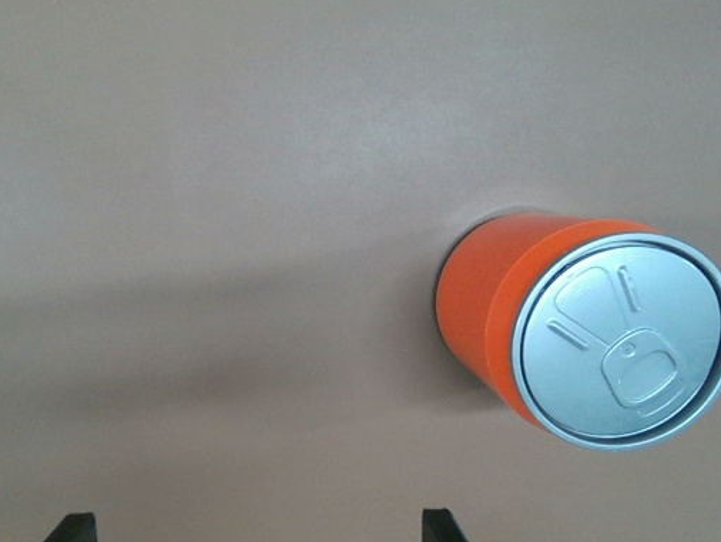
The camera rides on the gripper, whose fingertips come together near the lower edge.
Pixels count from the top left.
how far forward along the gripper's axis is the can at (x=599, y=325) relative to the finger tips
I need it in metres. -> 0.236 m
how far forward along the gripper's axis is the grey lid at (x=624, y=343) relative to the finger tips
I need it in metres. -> 0.236 m
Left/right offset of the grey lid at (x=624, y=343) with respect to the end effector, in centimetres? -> right: 25.2 cm
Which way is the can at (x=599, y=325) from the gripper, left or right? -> right
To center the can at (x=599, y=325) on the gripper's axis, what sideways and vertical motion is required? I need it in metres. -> right: 0.232 m, up: 0.026 m
